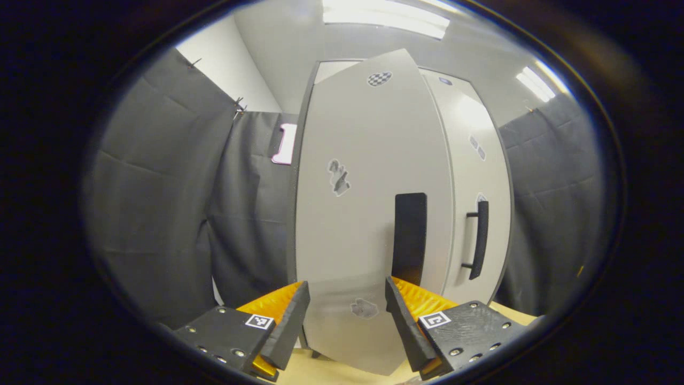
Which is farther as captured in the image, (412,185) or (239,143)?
(239,143)

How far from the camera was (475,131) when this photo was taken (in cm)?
24.5

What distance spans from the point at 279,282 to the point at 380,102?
0.950m

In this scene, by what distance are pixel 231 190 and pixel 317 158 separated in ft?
2.497

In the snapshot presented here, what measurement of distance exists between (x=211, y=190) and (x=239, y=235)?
0.334 metres

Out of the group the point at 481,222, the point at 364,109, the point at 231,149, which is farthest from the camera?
the point at 231,149

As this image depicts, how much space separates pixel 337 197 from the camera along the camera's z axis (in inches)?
10.19

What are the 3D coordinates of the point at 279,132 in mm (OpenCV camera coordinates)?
(-422, -466, 1003)

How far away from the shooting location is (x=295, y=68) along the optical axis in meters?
1.525

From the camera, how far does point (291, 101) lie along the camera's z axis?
88.28 inches

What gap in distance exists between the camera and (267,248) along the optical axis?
773mm

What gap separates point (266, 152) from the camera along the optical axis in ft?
3.061

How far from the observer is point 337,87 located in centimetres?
30.7

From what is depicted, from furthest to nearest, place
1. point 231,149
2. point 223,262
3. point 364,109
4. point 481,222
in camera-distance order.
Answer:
point 231,149, point 223,262, point 364,109, point 481,222

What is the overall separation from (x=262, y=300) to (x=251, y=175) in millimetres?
913

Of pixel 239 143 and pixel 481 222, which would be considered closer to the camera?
pixel 481 222

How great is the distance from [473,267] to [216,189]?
108.3 cm

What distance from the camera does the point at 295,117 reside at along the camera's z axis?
42.47 inches

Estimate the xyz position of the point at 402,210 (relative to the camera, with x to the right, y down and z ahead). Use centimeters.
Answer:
(5.9, 1.8, 16.3)

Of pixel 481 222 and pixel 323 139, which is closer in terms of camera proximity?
pixel 481 222

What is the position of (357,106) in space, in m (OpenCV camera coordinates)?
(0.027, -0.186, 0.275)

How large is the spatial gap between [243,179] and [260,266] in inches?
21.26

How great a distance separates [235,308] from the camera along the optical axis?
25.15 inches
